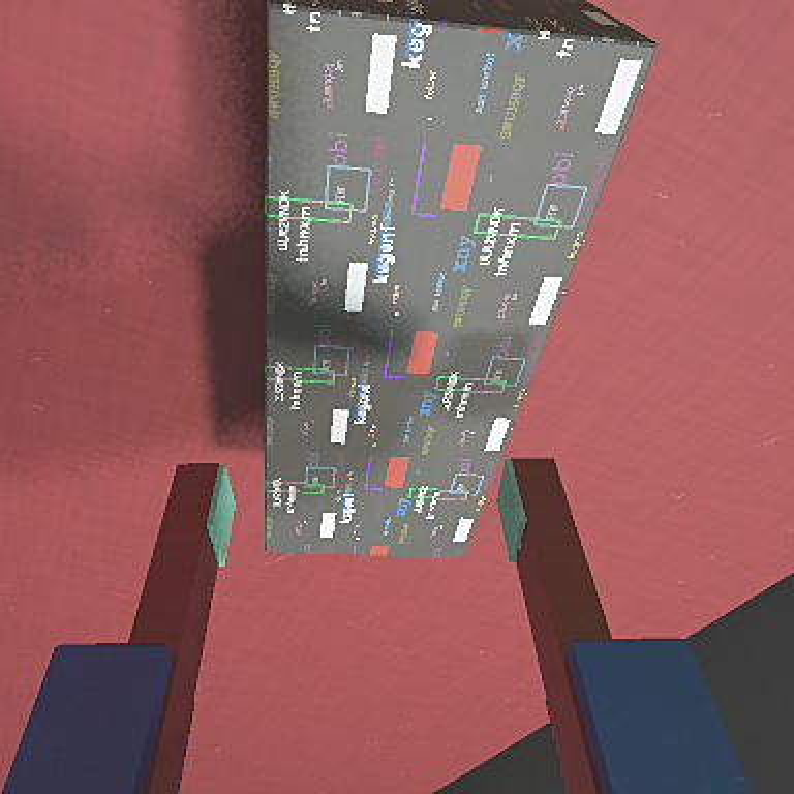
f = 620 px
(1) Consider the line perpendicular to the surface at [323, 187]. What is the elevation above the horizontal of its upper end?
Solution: 90 degrees.
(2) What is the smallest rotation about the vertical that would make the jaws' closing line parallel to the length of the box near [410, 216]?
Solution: 83 degrees.
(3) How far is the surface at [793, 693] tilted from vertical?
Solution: 0 degrees.
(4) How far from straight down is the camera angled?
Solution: 42 degrees.
